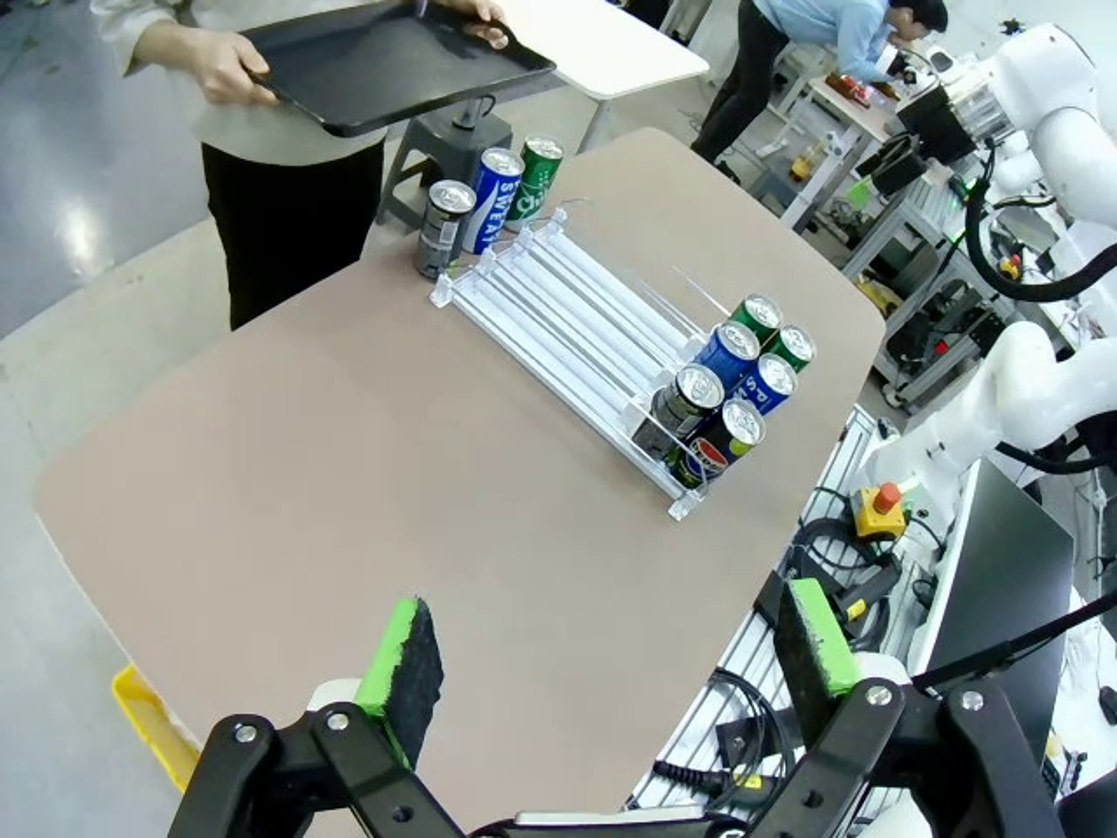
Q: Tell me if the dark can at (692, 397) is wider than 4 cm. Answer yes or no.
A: Yes.
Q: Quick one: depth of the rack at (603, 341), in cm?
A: About 76.4 cm.
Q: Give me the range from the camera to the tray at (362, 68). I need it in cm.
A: About 62.3 cm.
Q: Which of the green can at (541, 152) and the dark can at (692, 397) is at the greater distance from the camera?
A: The green can.
